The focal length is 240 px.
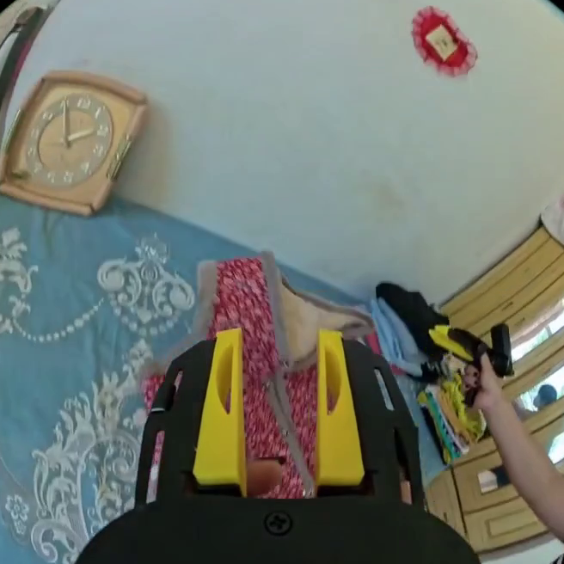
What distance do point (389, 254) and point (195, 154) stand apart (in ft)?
2.987

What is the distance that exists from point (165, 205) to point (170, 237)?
0.138 meters

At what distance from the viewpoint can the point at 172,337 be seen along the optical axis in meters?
0.474

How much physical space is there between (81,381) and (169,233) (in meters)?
0.511

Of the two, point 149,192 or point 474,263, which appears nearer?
point 149,192

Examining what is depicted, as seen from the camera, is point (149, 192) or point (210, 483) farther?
point (149, 192)

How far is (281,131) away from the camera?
67.0 cm

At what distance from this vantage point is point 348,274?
115.1 centimetres

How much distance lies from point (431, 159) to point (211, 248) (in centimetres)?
87.5

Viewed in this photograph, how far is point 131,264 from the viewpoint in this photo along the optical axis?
0.536m

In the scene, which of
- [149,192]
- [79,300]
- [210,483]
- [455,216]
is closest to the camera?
[210,483]

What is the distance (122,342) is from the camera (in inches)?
15.51

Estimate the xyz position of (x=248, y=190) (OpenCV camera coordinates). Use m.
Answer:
(-0.109, -0.304, 0.781)

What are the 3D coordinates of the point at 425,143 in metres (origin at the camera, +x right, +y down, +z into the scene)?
(0.508, -0.538, 0.741)

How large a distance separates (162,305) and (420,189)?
1.009m

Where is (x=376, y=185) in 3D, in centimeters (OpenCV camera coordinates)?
(34.2, -37.2, 84.8)

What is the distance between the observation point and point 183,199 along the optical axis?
74.4cm

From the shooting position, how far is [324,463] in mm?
55

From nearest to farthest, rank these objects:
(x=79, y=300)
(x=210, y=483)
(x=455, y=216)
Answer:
(x=210, y=483) < (x=79, y=300) < (x=455, y=216)

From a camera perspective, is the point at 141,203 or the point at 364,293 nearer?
the point at 141,203

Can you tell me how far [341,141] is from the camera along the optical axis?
71.8 cm

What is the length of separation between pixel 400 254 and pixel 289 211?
0.616 metres

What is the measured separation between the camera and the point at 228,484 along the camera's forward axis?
5.0 cm
